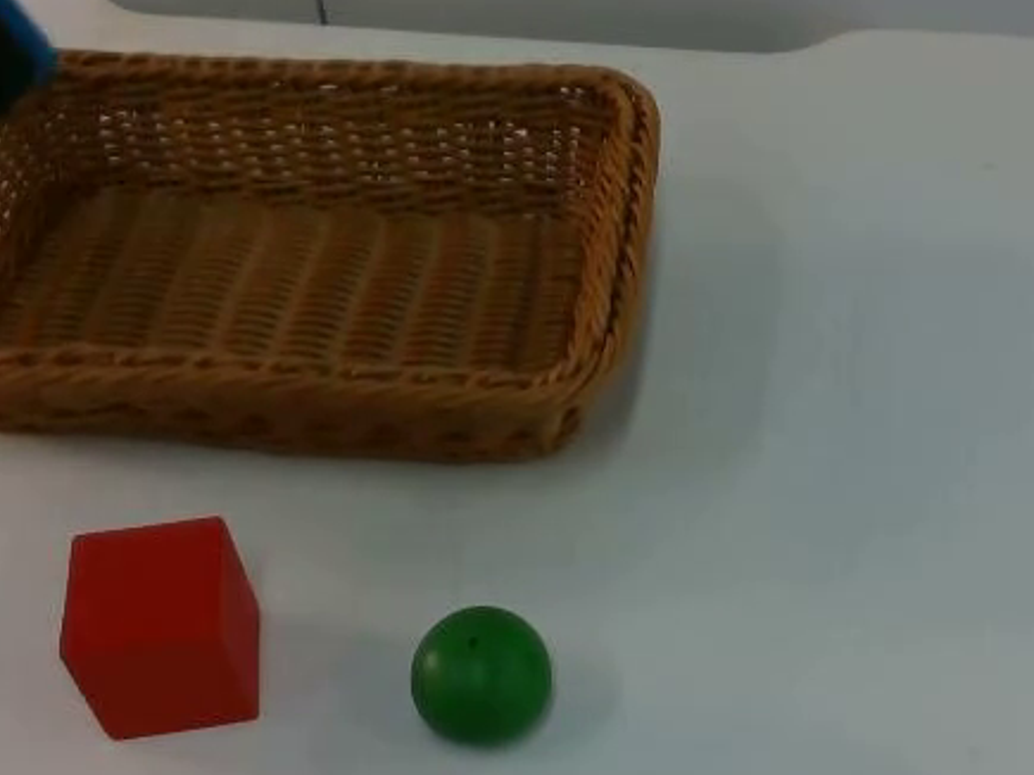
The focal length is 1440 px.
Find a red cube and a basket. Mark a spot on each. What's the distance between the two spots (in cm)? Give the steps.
Red cube: at (160, 626), depth ≈ 43.4 cm
Basket: at (286, 412), depth ≈ 51.4 cm
Gap in the image plane ≈ 7.6 cm
Depth gap = 51.4 − 43.4 = 8.0 cm
Total distance = √(gap in the image plane² + depth gap²) = √(7.6² + 8.0²) = 11.0 cm
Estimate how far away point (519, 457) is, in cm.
53.5
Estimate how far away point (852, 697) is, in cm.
46.4
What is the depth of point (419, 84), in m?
0.594
